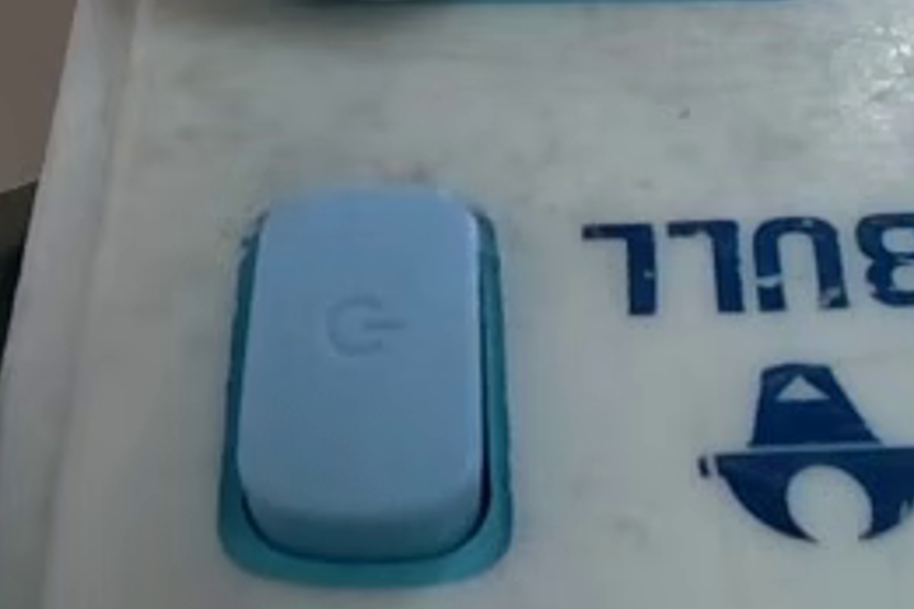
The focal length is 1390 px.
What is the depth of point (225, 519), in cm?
6.3
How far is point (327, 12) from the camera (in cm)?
8.2
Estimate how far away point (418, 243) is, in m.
0.068
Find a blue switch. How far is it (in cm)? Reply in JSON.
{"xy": [362, 453], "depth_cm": 6.2}
